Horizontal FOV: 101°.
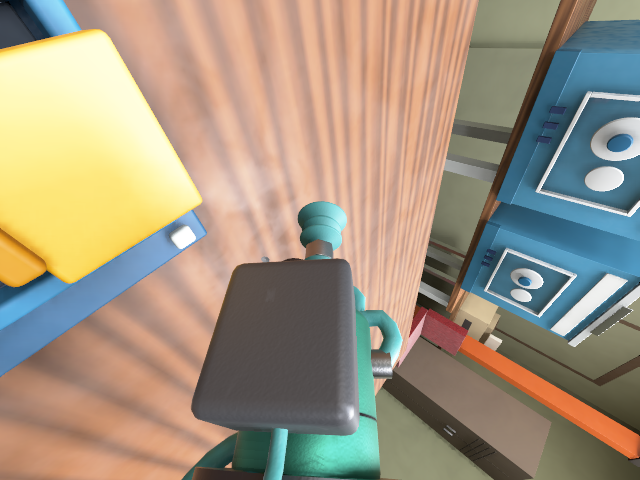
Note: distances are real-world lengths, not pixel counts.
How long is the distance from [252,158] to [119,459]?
245 millimetres

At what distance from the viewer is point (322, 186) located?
0.805ft

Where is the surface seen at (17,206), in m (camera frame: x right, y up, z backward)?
(-0.069, 0.008, -0.061)

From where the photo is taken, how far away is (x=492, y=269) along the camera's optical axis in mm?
1435

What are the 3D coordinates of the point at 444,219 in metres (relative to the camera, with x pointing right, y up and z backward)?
(1.503, 0.247, -3.216)

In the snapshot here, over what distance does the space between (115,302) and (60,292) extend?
6.1cm

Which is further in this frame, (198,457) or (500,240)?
(500,240)

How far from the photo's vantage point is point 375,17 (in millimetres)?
208

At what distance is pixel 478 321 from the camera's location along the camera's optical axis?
2.953 m

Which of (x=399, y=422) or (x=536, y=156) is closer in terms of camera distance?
(x=536, y=156)

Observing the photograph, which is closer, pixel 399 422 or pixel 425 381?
pixel 425 381

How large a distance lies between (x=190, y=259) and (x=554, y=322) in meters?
1.811

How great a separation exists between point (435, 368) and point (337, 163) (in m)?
3.472

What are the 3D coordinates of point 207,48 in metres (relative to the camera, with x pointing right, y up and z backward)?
(-0.056, 0.096, -0.133)

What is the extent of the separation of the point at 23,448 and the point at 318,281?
0.211 metres

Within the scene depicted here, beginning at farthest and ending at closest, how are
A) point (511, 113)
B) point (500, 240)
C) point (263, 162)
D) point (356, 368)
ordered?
point (511, 113), point (500, 240), point (263, 162), point (356, 368)

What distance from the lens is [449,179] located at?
2.852 metres

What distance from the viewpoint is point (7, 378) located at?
128 millimetres

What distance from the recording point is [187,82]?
133 millimetres

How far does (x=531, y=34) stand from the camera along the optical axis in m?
1.841

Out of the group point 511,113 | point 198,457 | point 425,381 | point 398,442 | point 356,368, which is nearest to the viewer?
point 356,368

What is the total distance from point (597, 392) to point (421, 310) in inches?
102.36

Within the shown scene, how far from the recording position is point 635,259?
105.2 centimetres
